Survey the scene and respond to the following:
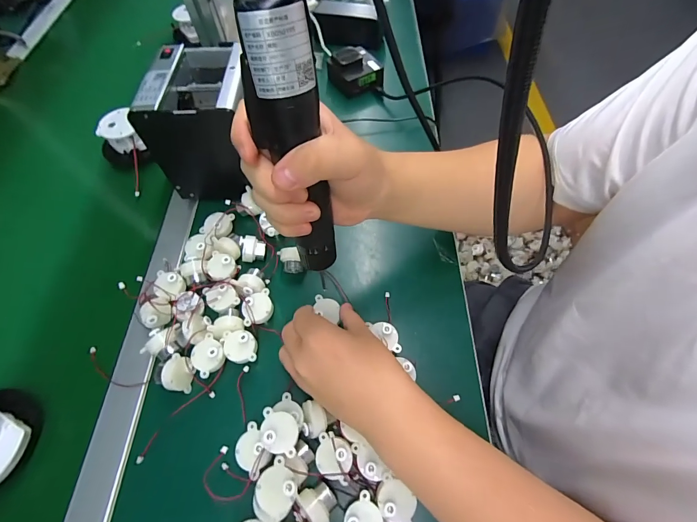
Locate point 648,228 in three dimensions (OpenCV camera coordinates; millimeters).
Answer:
(233, -26, 268)

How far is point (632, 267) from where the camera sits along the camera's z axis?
283 mm

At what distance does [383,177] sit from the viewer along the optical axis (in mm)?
259

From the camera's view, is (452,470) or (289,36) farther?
(452,470)

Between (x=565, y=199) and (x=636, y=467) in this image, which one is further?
(x=565, y=199)

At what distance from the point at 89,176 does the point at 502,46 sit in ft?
6.22

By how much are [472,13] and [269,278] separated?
1.77m

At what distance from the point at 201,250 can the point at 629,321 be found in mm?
427

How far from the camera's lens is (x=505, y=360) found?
1.456ft

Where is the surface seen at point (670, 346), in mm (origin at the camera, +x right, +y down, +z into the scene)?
(230, 61, 247)

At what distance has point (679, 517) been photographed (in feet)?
0.73

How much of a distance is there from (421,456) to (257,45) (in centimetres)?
28.6

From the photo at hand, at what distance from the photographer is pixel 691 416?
0.22 metres

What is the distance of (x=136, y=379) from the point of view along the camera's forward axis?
363mm

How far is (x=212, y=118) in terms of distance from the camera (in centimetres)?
36.3

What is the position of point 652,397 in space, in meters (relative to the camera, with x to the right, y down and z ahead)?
(0.222, 0.100, 0.251)

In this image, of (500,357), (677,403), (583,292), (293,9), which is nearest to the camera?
(293,9)

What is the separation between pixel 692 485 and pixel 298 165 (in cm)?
31.6

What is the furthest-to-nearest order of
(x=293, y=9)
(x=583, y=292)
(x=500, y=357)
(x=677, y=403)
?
(x=500, y=357) → (x=583, y=292) → (x=677, y=403) → (x=293, y=9)

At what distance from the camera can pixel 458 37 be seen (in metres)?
1.62

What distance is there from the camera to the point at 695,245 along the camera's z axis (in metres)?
0.24

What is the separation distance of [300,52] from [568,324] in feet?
1.11

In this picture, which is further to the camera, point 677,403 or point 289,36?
point 677,403
